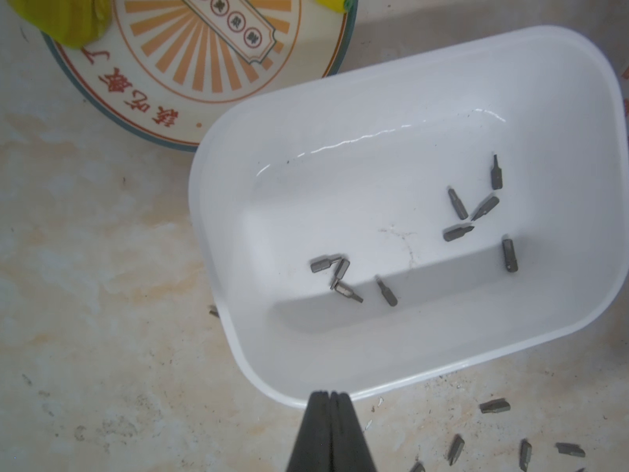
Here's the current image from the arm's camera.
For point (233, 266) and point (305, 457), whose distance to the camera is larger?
Farther: point (233, 266)
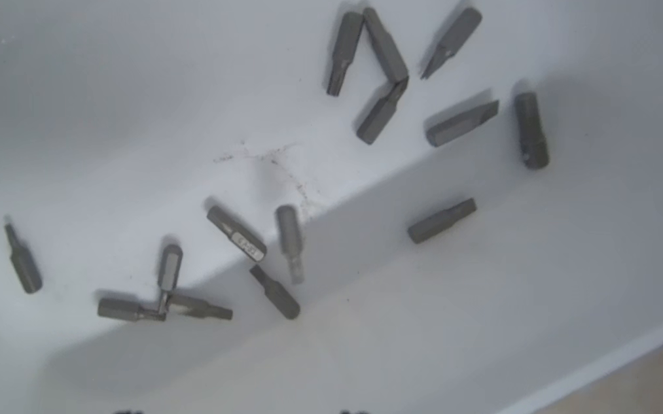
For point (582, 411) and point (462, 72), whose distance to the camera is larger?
Farther: point (582, 411)
